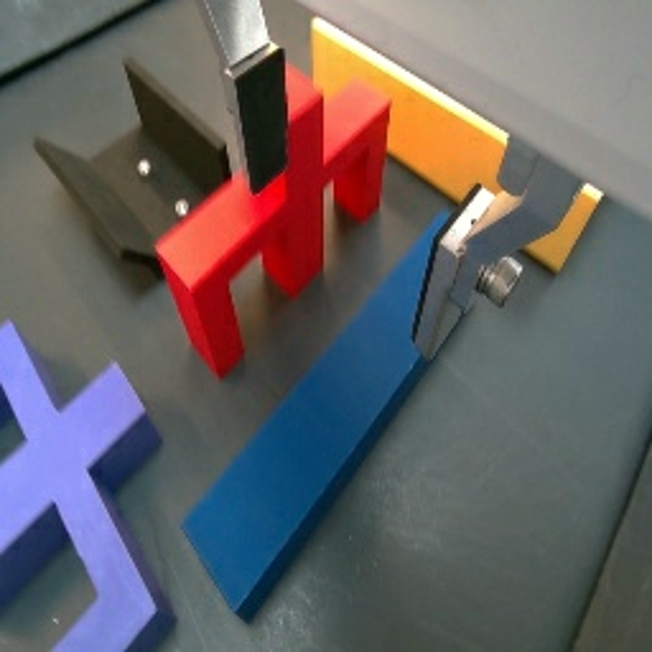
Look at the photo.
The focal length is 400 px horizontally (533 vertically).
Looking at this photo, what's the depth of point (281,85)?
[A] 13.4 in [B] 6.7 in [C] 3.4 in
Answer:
B
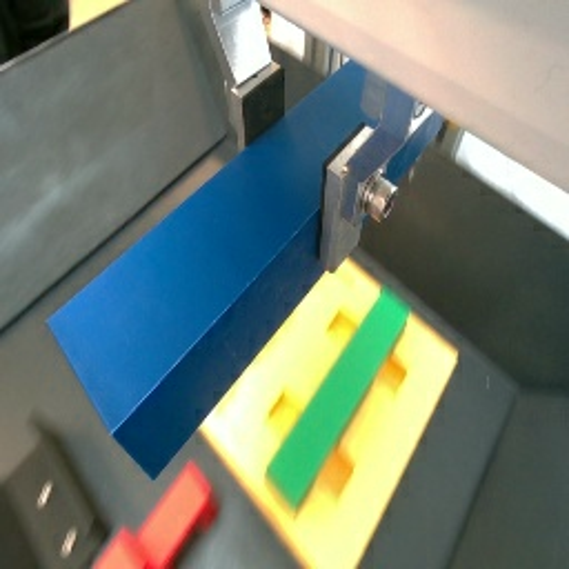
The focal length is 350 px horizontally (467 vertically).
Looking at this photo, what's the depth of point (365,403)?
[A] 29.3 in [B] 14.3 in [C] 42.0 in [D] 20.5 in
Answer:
B
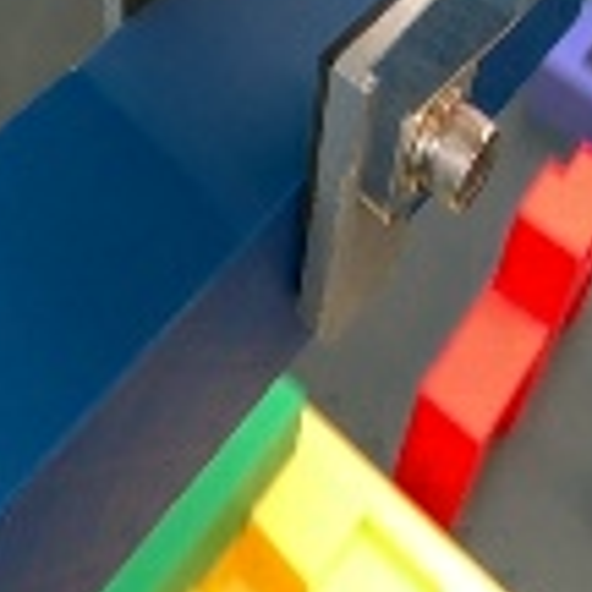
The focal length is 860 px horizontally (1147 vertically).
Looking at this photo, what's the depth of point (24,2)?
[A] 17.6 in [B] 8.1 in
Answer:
A
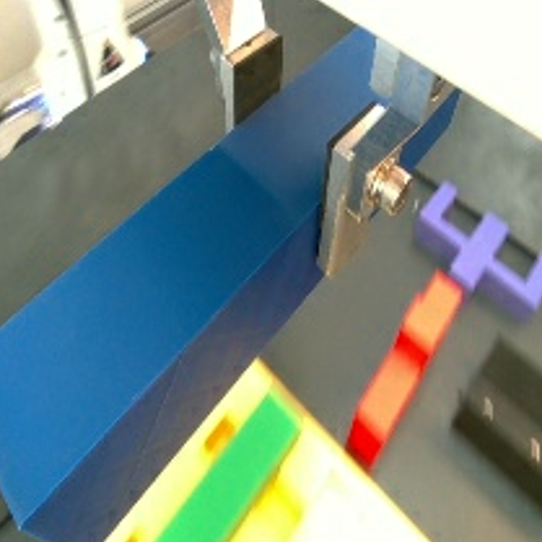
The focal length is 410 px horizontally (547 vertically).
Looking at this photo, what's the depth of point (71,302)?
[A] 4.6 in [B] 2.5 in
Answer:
A
